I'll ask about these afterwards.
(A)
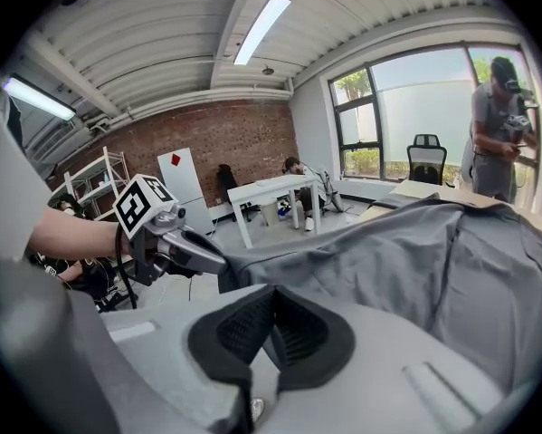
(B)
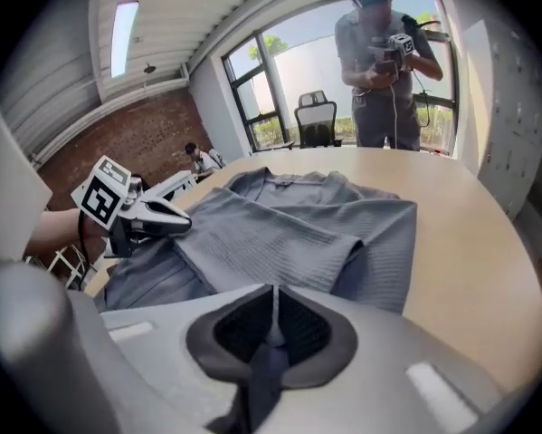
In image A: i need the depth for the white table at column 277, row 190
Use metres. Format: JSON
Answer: {"answer_m": 1.11}
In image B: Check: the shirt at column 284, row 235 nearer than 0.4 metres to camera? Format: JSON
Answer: {"answer": true}
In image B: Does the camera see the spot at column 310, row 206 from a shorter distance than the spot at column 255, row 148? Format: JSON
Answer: {"answer": true}
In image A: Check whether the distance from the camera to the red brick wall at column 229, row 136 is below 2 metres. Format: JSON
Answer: {"answer": false}
